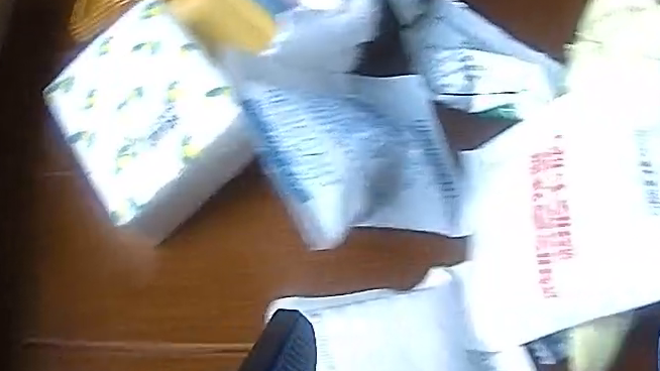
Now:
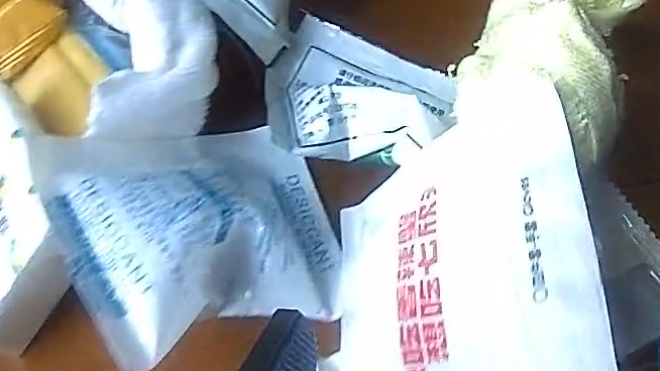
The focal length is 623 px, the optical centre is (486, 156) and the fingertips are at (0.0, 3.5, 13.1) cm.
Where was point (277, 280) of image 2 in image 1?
[418, 197]
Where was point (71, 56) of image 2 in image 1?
out of view
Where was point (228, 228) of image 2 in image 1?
[385, 147]
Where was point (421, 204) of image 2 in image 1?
[551, 145]
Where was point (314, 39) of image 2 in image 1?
[441, 11]
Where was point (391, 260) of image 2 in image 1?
[523, 187]
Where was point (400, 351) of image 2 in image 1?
[535, 253]
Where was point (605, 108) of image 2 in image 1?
out of view
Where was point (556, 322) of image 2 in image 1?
out of view
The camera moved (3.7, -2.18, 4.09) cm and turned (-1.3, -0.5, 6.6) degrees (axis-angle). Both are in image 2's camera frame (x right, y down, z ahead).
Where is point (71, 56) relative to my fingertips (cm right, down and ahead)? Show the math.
In image 1: out of view, so can't triangulate
Depth by eye: about 18.1 cm
Right of the camera: about -14.6 cm
Down from the camera: about -3.5 cm
From the fingertips = (right, down, depth) - fingertips = (-14.6, -3.5, 18.1) - (0.0, 3.5, 13.1) = (-14.6, -7.0, 5.0) cm
Between the fingers? no
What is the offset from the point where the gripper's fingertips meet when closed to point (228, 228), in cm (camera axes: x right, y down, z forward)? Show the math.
In image 1: (385, 147)
Lens distortion: too large to triangulate
Depth by eye: about 14.2 cm
Right of the camera: about -6.3 cm
Down from the camera: about 1.8 cm
From the fingertips = (right, down, depth) - fingertips = (-6.3, 1.8, 14.2) - (0.0, 3.5, 13.1) = (-6.3, -1.7, 1.1) cm
Between the fingers? no
